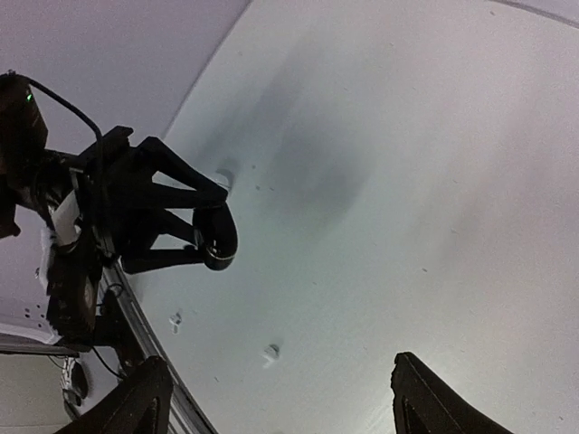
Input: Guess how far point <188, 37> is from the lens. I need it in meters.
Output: 0.535 m or so.
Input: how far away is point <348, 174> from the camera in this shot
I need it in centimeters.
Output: Point <348, 174> sits about 34.8 cm away.
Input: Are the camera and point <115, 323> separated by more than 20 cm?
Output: Yes.
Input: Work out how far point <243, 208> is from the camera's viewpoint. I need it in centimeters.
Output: I'd estimate 43.1 cm.
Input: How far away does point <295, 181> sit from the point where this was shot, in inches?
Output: It's 15.4 in away.
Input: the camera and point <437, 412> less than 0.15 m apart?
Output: Yes.
